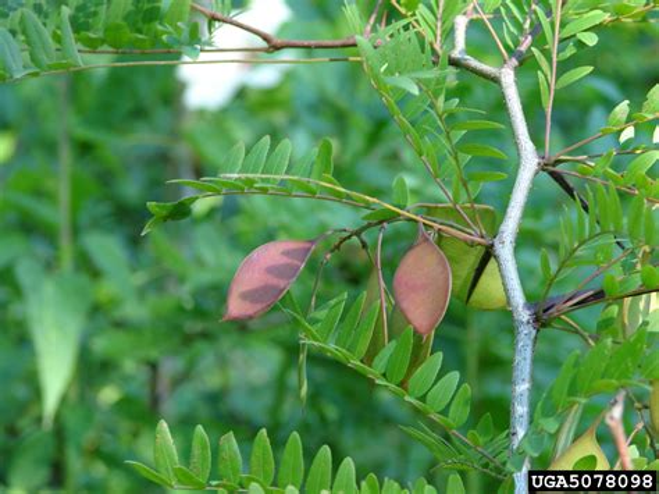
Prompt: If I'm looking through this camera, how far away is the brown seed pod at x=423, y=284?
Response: Looks like 64.9 centimeters.

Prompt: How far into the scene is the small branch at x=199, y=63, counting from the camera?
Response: The small branch at x=199, y=63 sits about 71.7 centimeters away.

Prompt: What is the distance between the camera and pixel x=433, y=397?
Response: Roughly 67.3 centimeters.

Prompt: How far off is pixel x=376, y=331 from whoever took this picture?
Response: Estimated at 68.0 centimeters.

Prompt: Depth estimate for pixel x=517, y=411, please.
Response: I'd say 63.6 centimeters.

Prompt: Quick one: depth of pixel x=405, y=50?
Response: It's 63.9 centimeters away.

